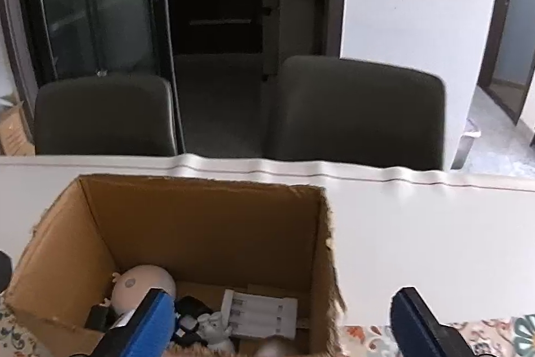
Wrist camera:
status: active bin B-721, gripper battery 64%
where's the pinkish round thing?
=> it's inside the open box on the table, on the left side.
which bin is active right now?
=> bin B-721
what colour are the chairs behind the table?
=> dark grey or black
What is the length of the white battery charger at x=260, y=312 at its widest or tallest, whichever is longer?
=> 7.6cm
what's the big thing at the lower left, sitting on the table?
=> it's an open cardboard box with a few small items in it.
